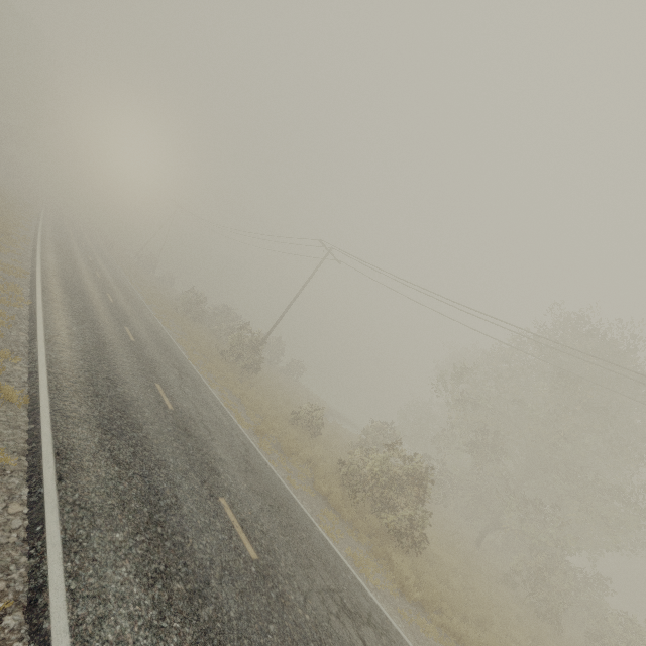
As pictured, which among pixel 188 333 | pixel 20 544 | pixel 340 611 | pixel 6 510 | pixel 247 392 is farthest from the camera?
pixel 188 333

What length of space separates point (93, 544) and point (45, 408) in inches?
149

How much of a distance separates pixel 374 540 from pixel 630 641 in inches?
509

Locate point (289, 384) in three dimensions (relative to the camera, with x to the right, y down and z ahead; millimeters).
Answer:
(-3399, 6139, 32469)

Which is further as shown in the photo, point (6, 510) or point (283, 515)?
point (283, 515)

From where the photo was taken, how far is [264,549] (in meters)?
7.27

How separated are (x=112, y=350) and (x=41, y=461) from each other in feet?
23.7

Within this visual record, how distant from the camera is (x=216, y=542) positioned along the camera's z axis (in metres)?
6.55

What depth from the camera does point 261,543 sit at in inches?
291

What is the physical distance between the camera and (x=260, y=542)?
7410 mm

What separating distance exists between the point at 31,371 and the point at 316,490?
10.3 meters

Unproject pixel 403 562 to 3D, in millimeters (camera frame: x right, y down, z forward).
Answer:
(2628, 7851, 10578)

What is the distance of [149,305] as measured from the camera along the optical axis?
27078 millimetres

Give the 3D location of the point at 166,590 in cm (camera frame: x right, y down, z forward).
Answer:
(-243, 415, 501)

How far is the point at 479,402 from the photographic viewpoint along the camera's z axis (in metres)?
19.3

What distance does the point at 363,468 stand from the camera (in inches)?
614

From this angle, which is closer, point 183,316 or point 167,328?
point 167,328

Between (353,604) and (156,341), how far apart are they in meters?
14.8

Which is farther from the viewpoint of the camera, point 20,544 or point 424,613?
point 424,613

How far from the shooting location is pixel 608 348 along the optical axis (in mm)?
17375

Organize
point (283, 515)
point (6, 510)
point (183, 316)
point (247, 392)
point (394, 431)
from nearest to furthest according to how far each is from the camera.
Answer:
point (6, 510) < point (283, 515) < point (247, 392) < point (394, 431) < point (183, 316)
